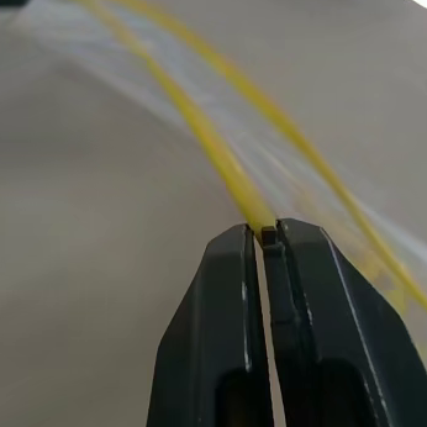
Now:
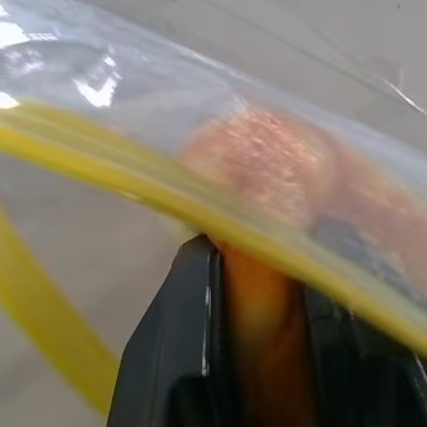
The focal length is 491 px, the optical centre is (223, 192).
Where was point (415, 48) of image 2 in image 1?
[332, 136]
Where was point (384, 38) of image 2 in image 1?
[305, 122]
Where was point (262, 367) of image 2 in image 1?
moved
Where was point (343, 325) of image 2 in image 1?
on the gripper
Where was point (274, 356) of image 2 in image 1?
moved
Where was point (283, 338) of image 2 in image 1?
moved
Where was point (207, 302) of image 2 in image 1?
on the gripper
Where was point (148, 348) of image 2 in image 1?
on the gripper
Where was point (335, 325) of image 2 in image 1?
on the gripper
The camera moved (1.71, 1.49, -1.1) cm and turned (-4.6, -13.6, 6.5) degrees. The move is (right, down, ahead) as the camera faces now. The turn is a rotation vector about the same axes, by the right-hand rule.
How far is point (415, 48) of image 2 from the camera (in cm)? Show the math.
Same point in image 1: (332, 136)
Lens distortion: small
Without the rotation = (332, 136) rotated by (4.6, 13.6, -6.5) degrees = (456, 69)
Disparity in x = 456 − 415 = 41 px
Pixels from centre = 456 − 223 = 233 px
Depth = (focal length × move right − pixels from centre × move ahead) ÷ disparity = (491 × 1.71 − 233 × (-1.1)) ÷ 41 = (839.61 − (-256.3)) ÷ 41 = 1095.91 ÷ 41 = 26.7 cm
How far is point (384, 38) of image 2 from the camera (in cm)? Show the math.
Same point in image 1: (305, 122)
Lens distortion: small
Without the rotation = (305, 122) rotated by (4.6, 13.6, -6.5) degrees = (423, 58)
Disparity in x = 423 − 384 = 39 px
Pixels from centre = 423 − 223 = 200 px
Depth = (focal length × move right − pixels from centre × move ahead) ÷ disparity = (491 × 1.71 − 200 × (-1.1)) ÷ 39 = (839.61 − (-220)) ÷ 39 = 1059.61 ÷ 39 = 27.2 cm
